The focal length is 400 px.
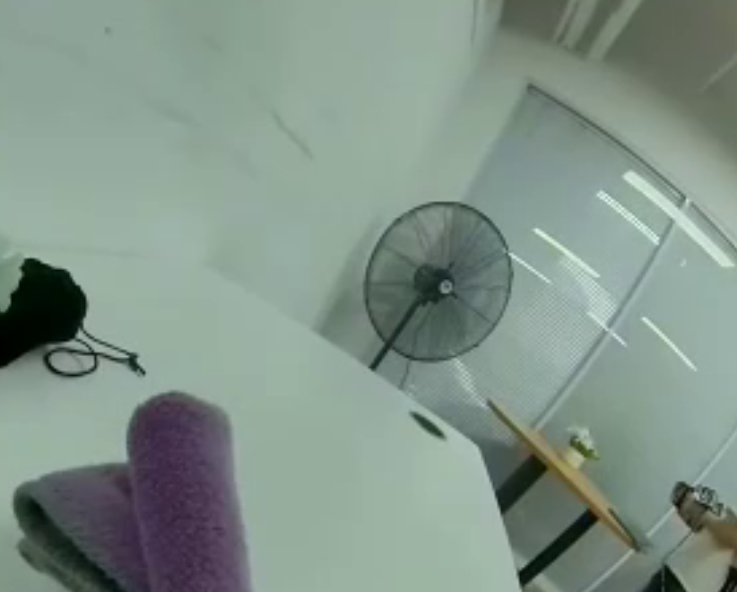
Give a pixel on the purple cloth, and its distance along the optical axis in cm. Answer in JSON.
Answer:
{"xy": [192, 587], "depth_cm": 6.5}

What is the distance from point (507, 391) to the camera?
249.7 cm

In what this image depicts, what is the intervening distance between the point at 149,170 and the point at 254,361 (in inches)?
12.35

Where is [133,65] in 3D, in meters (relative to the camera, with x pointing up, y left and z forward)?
(0.278, 0.229, 0.410)

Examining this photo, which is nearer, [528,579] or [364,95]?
[364,95]

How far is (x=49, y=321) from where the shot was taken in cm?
18.9

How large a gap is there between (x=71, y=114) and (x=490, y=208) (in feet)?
7.651

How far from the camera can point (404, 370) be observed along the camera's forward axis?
99.89 inches

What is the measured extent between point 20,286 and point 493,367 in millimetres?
2527

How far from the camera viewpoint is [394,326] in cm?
223.0

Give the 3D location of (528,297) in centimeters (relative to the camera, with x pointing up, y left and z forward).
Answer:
(1.9, -88.7, 247.4)

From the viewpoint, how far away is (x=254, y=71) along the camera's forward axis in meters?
0.641

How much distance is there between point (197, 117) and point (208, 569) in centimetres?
62.1

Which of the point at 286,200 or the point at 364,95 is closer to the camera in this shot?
the point at 286,200

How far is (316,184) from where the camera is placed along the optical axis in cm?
114.4

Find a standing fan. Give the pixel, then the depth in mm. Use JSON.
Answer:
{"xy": [434, 259], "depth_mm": 2184}

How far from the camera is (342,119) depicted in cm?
108.8

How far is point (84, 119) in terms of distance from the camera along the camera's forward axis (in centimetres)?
37.4

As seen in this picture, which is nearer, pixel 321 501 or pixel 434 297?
pixel 321 501
